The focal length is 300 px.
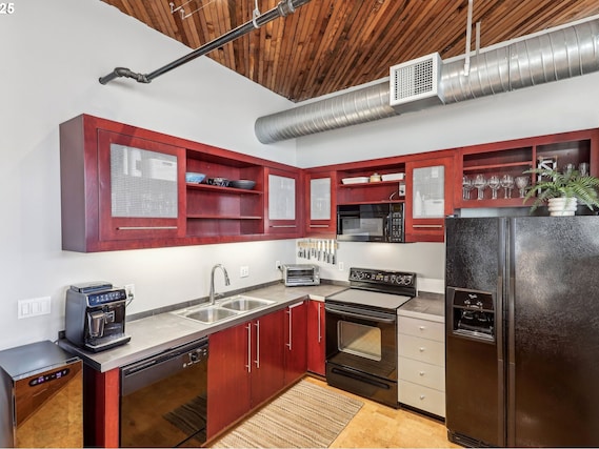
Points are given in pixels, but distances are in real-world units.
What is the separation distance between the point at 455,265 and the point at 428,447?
1.38 m

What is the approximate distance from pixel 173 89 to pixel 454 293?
287 centimetres

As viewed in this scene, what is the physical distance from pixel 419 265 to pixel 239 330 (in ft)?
6.26

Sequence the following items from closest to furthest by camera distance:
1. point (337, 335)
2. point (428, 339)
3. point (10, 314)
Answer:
point (10, 314) < point (428, 339) < point (337, 335)

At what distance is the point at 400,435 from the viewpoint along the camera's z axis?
93.7 inches

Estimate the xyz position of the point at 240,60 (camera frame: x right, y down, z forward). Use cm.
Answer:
(-57, -159, 296)

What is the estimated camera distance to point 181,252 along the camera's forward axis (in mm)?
2725

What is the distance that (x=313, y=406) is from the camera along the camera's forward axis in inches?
109

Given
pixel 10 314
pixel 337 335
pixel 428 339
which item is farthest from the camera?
pixel 337 335

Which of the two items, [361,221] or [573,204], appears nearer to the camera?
[573,204]

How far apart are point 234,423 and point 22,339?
5.22 feet

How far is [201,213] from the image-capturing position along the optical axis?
275 centimetres

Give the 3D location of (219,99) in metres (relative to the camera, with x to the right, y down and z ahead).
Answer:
(-0.80, -1.26, 3.07)

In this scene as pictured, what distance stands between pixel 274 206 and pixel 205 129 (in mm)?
1007

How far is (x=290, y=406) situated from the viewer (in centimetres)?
277

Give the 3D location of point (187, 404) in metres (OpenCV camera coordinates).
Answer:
(-0.75, 1.22, 2.07)

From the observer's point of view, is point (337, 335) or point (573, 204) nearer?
point (573, 204)

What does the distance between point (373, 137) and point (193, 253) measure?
7.58ft

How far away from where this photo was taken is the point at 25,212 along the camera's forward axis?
6.20ft

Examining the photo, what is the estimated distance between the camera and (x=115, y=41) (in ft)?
7.49

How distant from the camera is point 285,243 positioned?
12.8ft

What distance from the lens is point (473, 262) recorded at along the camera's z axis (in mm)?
2245

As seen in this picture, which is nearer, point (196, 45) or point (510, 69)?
point (510, 69)
